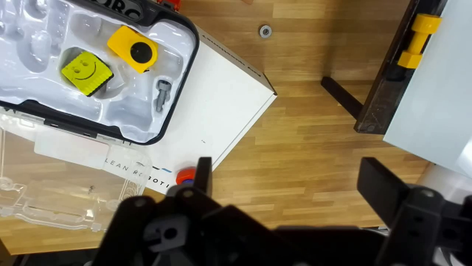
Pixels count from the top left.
Sliding the grey bolt seen at (x=164, y=86) away from the bright yellow smiley block seen at (x=87, y=72)? Push it left or right, as the camera sees it?

Right

Turn the picture a full 360 degrees. Is the bright yellow smiley block seen at (x=87, y=72) now to the left or right of the grey bolt seen at (x=164, y=86)?

Left

Suppose the case seen at (x=61, y=194) gets bumped rightward in the photo. Does that move it toward the centre?

Yes

